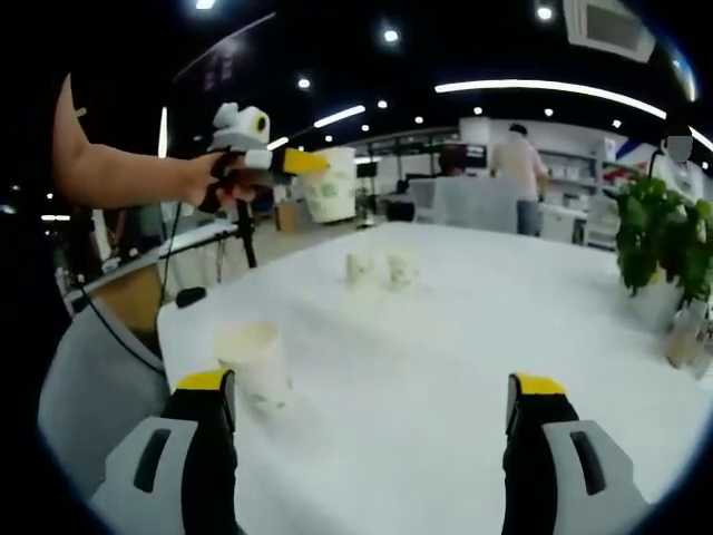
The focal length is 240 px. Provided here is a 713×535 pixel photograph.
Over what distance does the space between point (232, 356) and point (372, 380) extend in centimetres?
16.6

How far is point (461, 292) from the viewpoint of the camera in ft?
1.531

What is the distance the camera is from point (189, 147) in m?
3.752

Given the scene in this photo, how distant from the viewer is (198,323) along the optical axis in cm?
39.9

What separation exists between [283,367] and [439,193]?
3.813 feet

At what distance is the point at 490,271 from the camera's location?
1.825 feet

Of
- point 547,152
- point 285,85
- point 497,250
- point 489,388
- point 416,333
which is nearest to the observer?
point 489,388

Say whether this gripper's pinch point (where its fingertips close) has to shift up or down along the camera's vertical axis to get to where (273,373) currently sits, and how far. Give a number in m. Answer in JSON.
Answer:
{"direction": "down", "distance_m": 0.038}

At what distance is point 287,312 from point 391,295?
0.690ft

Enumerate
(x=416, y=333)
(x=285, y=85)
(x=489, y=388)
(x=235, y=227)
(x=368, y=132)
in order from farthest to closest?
(x=368, y=132) → (x=285, y=85) → (x=235, y=227) → (x=416, y=333) → (x=489, y=388)

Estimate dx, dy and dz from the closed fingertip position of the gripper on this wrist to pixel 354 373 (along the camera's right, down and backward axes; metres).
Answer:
(-0.027, 0.076, -0.154)

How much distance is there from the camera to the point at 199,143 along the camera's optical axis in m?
3.784

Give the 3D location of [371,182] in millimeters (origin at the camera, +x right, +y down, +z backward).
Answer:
(110, -2325, -5894)

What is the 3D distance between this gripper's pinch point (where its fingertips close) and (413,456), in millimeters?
125

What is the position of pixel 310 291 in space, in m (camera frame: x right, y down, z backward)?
(-0.131, 0.047, -0.530)

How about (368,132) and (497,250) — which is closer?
(497,250)

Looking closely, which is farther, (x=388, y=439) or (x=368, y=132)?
(x=368, y=132)

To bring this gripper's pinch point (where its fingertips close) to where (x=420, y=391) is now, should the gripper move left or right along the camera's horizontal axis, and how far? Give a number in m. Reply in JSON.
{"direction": "right", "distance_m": 0.050}

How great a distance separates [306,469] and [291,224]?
5.742 m

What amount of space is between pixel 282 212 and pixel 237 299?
17.660 ft

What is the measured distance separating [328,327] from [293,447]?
225 mm

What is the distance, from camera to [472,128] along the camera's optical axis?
4.126 meters

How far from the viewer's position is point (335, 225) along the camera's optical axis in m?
5.663

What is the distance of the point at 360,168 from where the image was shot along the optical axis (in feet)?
15.638

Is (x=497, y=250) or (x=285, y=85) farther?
(x=285, y=85)

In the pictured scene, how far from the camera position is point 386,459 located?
6.47 inches

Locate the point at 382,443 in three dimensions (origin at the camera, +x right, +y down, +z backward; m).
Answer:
(0.015, 0.166, -0.183)
